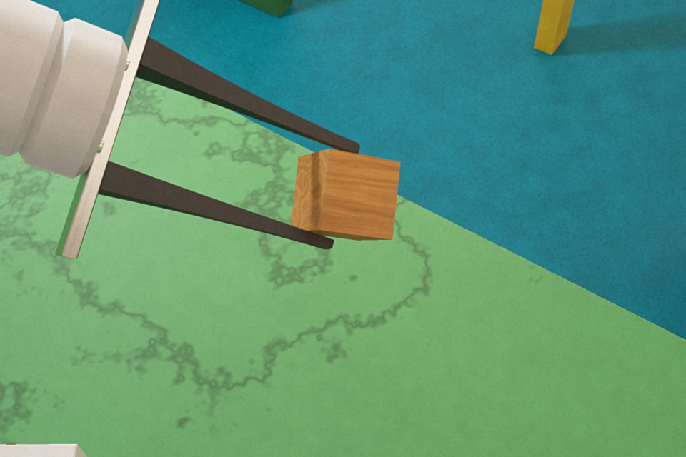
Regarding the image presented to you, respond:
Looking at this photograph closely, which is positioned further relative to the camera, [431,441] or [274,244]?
[274,244]

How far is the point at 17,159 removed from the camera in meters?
0.629

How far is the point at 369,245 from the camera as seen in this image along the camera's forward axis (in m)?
0.574

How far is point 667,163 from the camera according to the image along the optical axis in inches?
61.33

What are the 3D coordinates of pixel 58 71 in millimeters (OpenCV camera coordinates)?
(-103, -57, 306)

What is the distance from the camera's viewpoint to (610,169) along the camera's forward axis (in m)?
1.555

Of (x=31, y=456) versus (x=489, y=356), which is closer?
(x=31, y=456)

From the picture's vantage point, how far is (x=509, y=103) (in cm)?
165.7

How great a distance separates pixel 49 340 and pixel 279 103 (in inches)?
46.61

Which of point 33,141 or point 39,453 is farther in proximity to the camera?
point 39,453

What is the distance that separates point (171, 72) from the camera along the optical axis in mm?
344

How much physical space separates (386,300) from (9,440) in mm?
244

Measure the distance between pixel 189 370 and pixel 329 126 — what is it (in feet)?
3.781

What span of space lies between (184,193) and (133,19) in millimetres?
75

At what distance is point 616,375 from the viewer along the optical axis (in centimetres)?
51.3

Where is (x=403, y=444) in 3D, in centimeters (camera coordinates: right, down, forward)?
(3.5, 12.6, 49.3)

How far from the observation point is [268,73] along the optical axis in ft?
5.670

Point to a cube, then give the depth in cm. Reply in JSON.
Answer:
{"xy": [346, 195], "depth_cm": 36.6}
